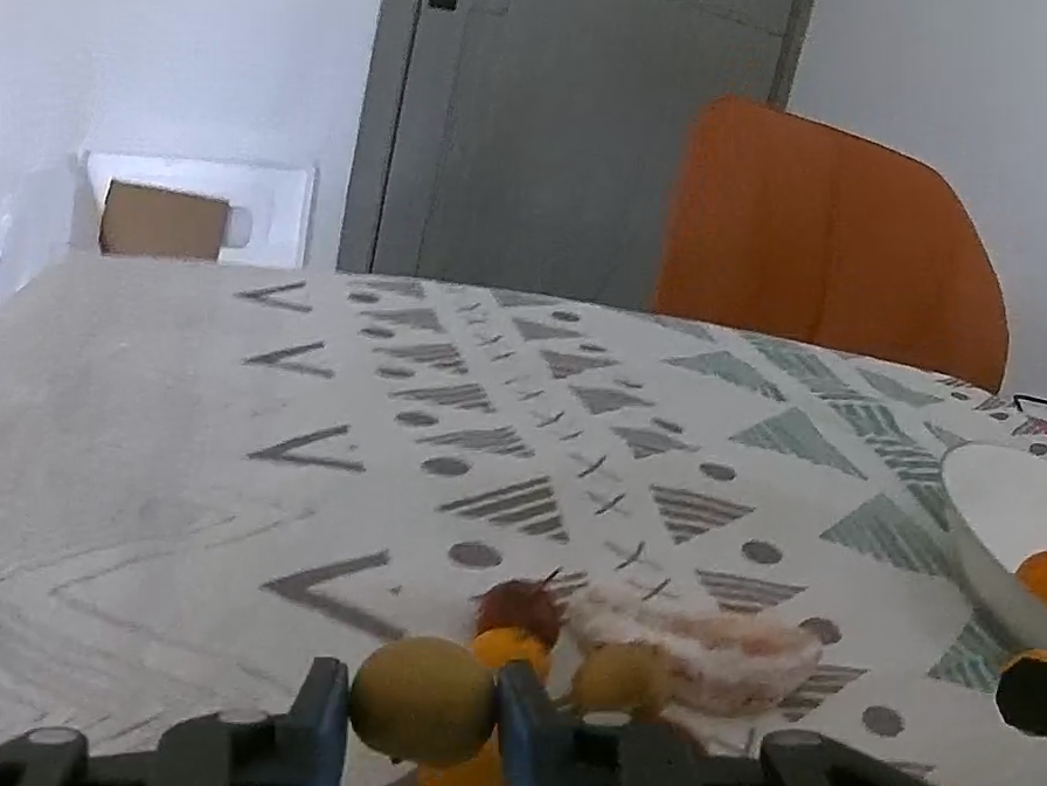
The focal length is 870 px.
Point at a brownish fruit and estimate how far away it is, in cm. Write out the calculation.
Position in the image: (517, 604)
Edge pixels: (480, 600), (562, 619)
Apparent span = √((562 − 480)² + (619 − 600)²) = 84 px
Real span ≈ 2.6 cm
Distance = focal length × real span ÷ apparent span = 870 × 2.6 ÷ 84 = 26.9 cm
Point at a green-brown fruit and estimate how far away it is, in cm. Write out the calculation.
Position in the image: (420, 694)
Edge pixels: (421, 638), (421, 764)
Apparent span = 764 − 638 = 126 px
Real span ≈ 2.1 cm
Distance = focal length × real span ÷ apparent span = 870 × 2.1 ÷ 126 = 14.5 cm
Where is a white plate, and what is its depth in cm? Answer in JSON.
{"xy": [1017, 503], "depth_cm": 38.8}
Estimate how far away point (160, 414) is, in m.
0.345
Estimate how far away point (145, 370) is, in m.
0.375
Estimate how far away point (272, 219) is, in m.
1.652
